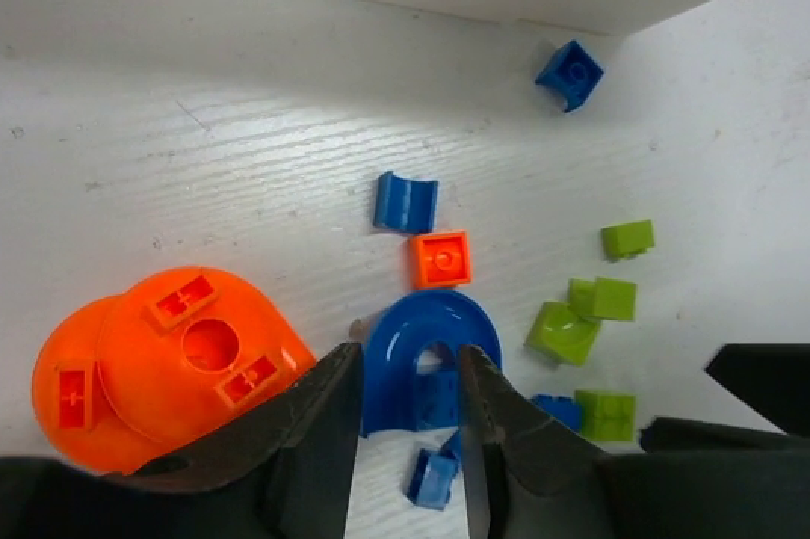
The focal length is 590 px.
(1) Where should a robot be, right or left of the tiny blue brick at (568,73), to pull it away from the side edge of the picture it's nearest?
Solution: left
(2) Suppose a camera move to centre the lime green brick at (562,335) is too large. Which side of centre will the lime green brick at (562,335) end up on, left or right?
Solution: left
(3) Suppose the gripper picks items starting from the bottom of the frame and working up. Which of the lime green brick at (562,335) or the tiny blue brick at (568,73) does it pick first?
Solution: the lime green brick
